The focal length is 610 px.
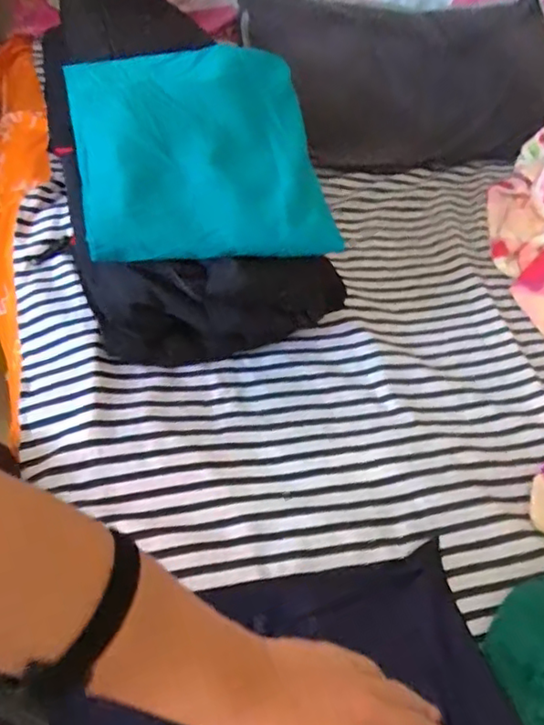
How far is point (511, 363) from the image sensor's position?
77.5 cm

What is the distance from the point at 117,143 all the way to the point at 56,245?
0.181 m

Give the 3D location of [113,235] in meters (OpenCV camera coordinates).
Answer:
(-0.151, -0.122, 0.564)

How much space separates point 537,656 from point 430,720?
4.56 inches

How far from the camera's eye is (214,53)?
0.680m

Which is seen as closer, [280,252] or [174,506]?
[174,506]

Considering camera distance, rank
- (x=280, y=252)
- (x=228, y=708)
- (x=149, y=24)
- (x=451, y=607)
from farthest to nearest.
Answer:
(x=149, y=24) → (x=280, y=252) → (x=451, y=607) → (x=228, y=708)

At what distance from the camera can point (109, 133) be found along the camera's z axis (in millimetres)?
603

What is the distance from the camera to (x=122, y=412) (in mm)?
610

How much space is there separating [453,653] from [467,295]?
0.467 metres

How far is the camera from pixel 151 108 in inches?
24.78

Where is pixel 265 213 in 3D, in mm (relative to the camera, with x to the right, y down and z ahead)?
(-7, -157, 628)

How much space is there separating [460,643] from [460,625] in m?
0.016

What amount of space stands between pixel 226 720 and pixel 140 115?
543mm

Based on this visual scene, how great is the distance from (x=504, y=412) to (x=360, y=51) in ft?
2.420

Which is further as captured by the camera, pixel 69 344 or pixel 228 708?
pixel 69 344

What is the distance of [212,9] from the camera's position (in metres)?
1.053

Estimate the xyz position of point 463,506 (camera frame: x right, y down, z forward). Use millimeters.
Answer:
(190, 142, 632)

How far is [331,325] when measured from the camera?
74.8 centimetres

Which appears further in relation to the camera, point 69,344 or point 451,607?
point 69,344

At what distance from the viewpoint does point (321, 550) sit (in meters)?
0.579

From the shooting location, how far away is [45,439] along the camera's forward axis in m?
0.585

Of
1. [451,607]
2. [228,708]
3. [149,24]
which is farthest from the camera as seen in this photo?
[149,24]
